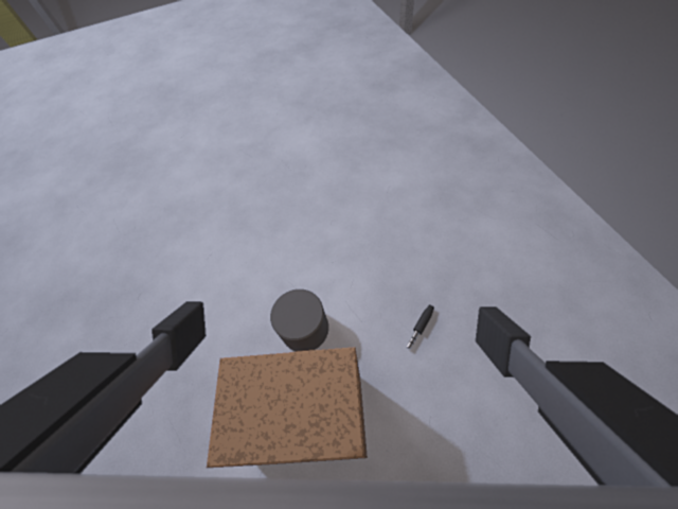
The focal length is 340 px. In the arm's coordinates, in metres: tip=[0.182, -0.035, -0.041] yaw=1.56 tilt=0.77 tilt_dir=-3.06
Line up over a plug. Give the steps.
Plug: at (421, 325)
Where the gripper would land if it went straight down: (350, 362)
Error right in the picture: about 0.045 m
Error up in the picture: about 0.041 m
Picture right, in the arm's axes = (cos(yaw), sin(yaw)) = (cos(1.56), sin(1.56)) = (0.011, 1.000)
Picture up, in the arm's axes = (-sin(yaw), cos(yaw)) = (-1.000, 0.011)
Move = error right * picture right + error up * picture up = 0.045 * (0.011, 1.000) + 0.041 * (-1.000, 0.011) = (-0.041, 0.045) m
New position = tip + move = (0.182, -0.035) + (-0.041, 0.045) = (0.141, 0.010) m
Length of the move = sqrt((-0.041)^2 + 0.045^2) = 0.061 m
Lined up before moving (within 0.02 m)? 0.061 >= 0.02, so no
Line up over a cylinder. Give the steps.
Cylinder: at (300, 320)
Where the gripper would land if it went straight down: (350, 362)
Error right in the picture: about -0.035 m
Error up in the picture: about 0.037 m
Picture right, in the arm's axes = (cos(yaw), sin(yaw)) = (cos(1.56), sin(1.56)) = (0.011, 1.000)
Picture up, in the arm's axes = (-sin(yaw), cos(yaw)) = (-1.000, 0.011)
Move = error right * picture right + error up * picture up = -0.035 * (0.011, 1.000) + 0.037 * (-1.000, 0.011) = (-0.037, -0.035) m
New position = tip + move = (0.182, -0.035) + (-0.037, -0.035) = (0.145, -0.070) m
Length of the move = sqrt((-0.037)^2 + (-0.035)^2) = 0.051 m
Lined up before moving (within 0.02 m)? 0.051 >= 0.02, so no
